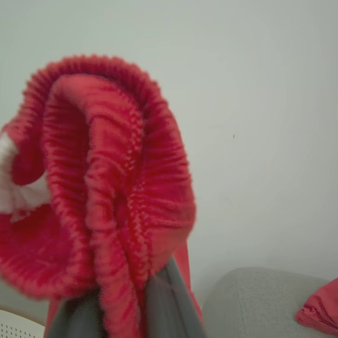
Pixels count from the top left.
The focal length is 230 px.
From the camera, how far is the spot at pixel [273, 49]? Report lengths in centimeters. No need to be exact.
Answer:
55 centimeters or so.
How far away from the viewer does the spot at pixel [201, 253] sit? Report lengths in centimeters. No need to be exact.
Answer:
Depth: 66 centimeters.
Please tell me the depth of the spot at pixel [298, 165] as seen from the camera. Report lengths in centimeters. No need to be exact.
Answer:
Roughly 59 centimeters from the viewpoint.
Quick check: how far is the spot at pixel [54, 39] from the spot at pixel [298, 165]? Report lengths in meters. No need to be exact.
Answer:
I'd say 0.70 meters.
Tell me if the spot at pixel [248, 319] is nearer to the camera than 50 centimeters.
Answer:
Yes
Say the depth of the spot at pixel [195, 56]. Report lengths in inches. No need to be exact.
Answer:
It's roughly 23 inches from the lens.
